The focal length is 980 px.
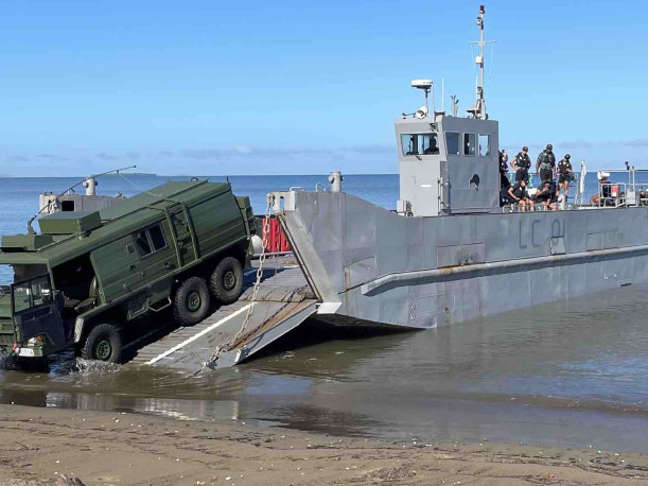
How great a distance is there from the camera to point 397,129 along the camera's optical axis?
21.0 meters

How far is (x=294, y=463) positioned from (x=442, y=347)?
8.74 meters

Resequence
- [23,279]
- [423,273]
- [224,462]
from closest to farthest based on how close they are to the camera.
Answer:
[224,462]
[23,279]
[423,273]

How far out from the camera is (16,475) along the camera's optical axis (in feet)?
30.3

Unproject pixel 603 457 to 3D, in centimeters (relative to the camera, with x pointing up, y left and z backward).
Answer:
(-219, -284, -981)

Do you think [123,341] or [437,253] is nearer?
[123,341]

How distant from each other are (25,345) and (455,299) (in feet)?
28.6

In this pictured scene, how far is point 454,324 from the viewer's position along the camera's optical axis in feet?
65.7

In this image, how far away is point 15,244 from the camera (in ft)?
49.7

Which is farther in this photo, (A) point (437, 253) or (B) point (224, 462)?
(A) point (437, 253)

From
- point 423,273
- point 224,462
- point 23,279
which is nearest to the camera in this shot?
point 224,462

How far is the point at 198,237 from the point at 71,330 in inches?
99.4

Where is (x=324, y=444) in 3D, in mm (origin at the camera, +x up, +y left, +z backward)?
(-2148, -9, -10643)

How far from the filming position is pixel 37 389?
49.0ft

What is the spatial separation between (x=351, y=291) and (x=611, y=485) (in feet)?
30.8

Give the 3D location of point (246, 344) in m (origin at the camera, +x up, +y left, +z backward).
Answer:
(-1.60, 1.21, -15.90)

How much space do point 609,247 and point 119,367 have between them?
45.6 feet

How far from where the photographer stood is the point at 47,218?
16201 mm

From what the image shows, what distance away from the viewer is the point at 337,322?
18.1 m

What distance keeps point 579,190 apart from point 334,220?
12015 millimetres

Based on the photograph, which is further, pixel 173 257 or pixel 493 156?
pixel 493 156

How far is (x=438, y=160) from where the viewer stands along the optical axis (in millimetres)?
20233

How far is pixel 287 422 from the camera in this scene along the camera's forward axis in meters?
12.5
